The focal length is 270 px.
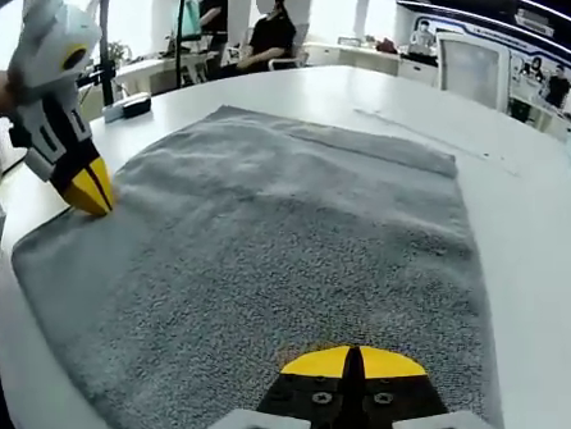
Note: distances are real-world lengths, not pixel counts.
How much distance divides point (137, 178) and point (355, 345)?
236mm

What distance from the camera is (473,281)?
0.443 feet

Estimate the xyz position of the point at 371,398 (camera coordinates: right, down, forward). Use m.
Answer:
(0.022, 0.053, 0.062)

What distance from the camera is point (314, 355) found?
0.321ft

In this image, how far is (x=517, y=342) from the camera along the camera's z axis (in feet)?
0.322

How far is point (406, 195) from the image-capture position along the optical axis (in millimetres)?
209

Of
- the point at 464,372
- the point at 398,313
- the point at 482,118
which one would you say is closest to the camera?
the point at 464,372

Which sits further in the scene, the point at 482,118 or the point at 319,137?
the point at 482,118

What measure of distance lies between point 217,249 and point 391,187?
0.493ft

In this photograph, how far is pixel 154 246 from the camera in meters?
0.165

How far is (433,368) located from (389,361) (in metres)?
0.034

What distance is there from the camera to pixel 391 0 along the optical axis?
4.540m

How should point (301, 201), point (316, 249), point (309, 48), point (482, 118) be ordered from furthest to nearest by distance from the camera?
point (309, 48) > point (482, 118) > point (301, 201) > point (316, 249)

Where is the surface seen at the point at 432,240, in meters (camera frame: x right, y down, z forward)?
(0.099, 0.017, 0.165)

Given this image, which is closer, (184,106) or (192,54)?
(184,106)

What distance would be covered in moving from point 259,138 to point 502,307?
0.910 feet

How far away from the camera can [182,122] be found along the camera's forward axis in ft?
1.250

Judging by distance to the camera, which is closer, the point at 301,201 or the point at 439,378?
the point at 439,378

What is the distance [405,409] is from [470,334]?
8.4 centimetres

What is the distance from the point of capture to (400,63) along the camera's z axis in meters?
2.244

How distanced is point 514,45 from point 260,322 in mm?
7054

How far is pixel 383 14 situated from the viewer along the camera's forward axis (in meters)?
4.671

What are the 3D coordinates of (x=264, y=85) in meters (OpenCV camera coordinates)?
(-0.061, -0.299, 0.582)
